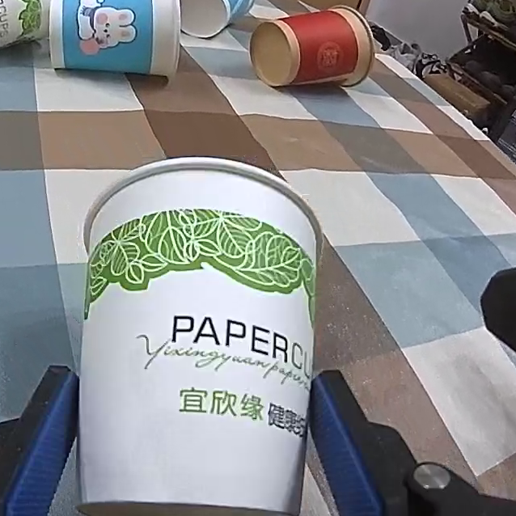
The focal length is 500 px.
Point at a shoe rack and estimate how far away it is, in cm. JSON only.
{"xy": [491, 31], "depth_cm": 154.6}
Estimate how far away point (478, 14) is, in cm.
155.8
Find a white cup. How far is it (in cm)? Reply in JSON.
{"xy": [204, 250], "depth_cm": 11.5}
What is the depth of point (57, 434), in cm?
10.0
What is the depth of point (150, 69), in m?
0.319
